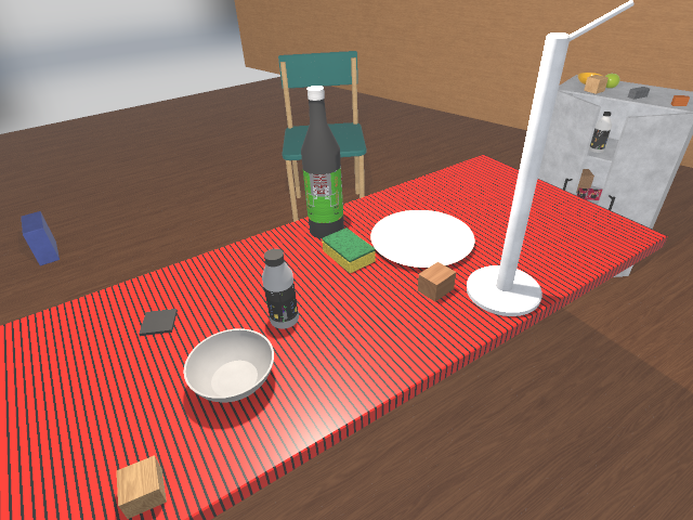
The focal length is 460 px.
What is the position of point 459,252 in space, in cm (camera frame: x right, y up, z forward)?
(22.0, 1.4, 88.8)

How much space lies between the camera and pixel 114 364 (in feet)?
2.337

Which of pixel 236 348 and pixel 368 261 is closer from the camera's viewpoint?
pixel 236 348

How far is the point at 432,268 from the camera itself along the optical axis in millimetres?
810

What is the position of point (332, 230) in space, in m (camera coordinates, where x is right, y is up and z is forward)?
(-0.028, 0.062, 0.956)

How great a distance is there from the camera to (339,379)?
2.201ft

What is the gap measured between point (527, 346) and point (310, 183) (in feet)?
4.422

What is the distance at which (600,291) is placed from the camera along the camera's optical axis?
209.3 cm

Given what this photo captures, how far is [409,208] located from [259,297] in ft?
1.388

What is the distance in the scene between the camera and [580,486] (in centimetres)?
139.5

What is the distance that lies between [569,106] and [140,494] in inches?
81.21

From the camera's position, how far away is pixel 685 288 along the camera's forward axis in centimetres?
208.7

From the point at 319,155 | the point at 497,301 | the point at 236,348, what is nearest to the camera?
the point at 236,348

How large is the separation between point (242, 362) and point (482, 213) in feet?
2.041

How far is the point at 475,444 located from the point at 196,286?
1.125 metres

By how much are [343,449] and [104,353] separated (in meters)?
1.005

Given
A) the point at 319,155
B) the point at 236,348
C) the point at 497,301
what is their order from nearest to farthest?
the point at 236,348
the point at 497,301
the point at 319,155

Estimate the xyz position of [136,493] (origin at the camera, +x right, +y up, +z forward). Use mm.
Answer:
(-237, -264, 517)

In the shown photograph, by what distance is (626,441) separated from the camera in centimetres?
150.7

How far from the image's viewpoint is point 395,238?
0.950m

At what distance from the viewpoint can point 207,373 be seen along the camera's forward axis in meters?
0.678
